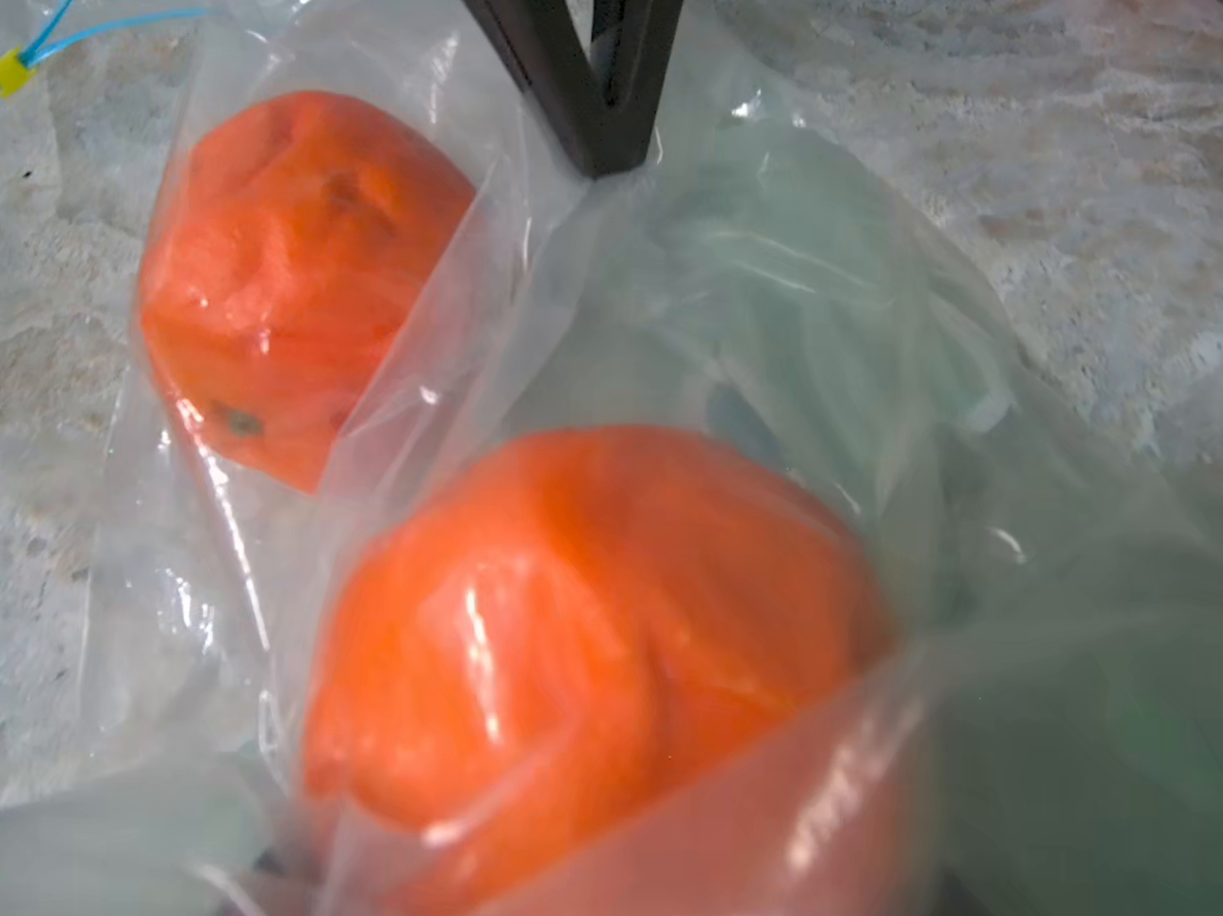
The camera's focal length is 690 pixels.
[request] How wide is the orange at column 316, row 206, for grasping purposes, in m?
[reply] 0.060
